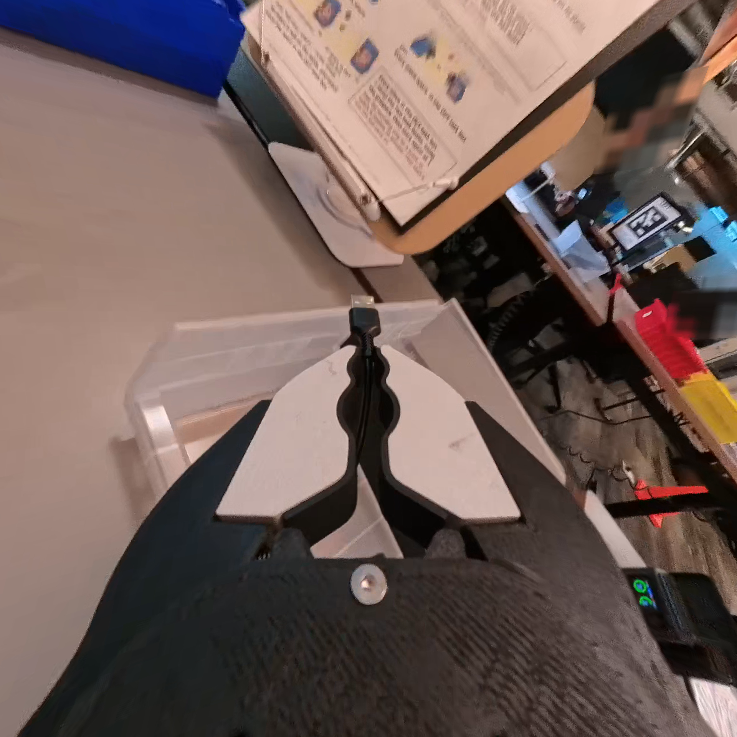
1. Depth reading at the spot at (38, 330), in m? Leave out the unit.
0.197
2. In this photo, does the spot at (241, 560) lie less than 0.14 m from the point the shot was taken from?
yep
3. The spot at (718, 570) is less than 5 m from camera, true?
yep
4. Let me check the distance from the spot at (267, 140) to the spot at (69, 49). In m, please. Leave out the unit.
0.212
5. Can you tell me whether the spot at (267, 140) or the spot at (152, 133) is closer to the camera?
spot at (152, 133)
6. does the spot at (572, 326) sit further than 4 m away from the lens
nope
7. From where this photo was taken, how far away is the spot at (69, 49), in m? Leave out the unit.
0.313
